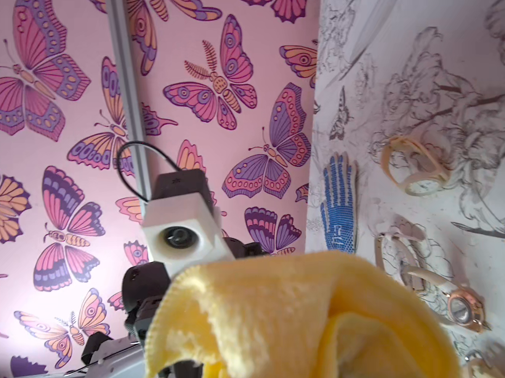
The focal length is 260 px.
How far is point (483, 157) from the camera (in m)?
0.20
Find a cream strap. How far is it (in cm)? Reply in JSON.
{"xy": [476, 371], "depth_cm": 19.7}
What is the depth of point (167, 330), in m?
0.07
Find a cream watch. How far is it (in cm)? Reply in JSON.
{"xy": [425, 182], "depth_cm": 23.4}
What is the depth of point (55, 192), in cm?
60.1
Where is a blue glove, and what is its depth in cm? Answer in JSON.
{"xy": [341, 171], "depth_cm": 42.9}
